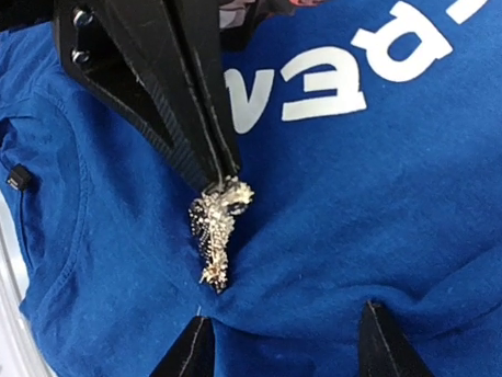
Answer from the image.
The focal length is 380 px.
### Which answer, left or right, is the mistaken side of the gripper where the white lettering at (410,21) sits in the camera view?
left

### If the white lettering were nudged toward the picture's centre line, which way would it travel, left or right?
left

